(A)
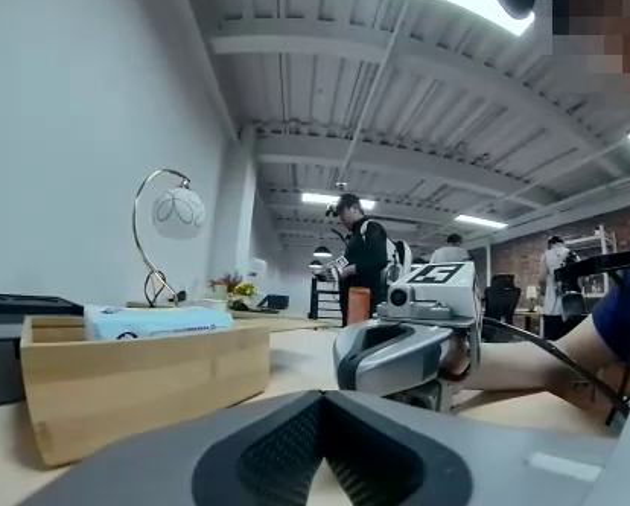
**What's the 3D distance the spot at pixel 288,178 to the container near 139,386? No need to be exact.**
4.2 m

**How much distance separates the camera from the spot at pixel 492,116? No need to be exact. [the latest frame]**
2.2 m

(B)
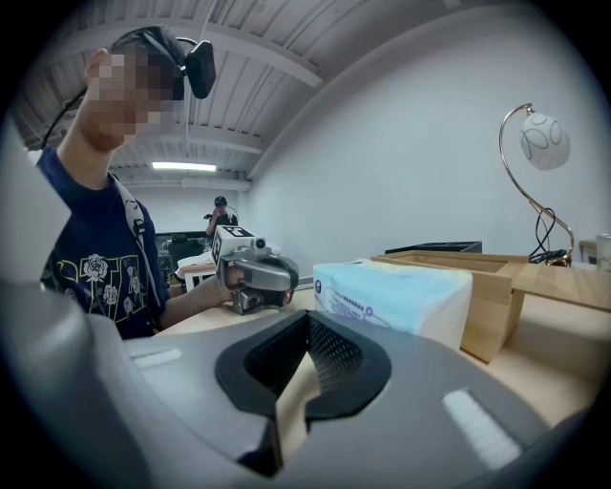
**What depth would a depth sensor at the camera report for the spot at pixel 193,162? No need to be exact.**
2.0 m

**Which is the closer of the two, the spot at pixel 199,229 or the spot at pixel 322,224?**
the spot at pixel 322,224

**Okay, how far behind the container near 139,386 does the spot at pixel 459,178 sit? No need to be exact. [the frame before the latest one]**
3.0 m

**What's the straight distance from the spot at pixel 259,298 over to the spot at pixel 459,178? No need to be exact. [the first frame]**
3.3 m

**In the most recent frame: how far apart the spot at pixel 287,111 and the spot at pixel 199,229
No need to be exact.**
3.1 m

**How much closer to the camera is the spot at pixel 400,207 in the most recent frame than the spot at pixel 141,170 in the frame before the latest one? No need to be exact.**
0.4 m

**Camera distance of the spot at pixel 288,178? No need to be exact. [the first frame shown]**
4.1 m

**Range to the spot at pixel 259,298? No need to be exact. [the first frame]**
1.6 m

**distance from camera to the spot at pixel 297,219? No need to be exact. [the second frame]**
1.8 m

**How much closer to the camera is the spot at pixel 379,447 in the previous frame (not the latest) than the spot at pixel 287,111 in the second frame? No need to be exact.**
1.6 m

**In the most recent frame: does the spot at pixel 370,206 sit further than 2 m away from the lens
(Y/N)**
N

